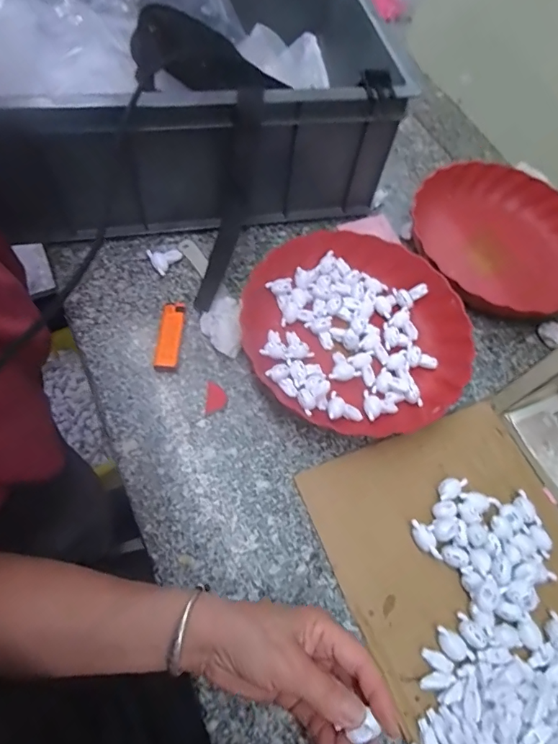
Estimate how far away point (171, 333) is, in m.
0.48
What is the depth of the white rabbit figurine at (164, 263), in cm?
53.0
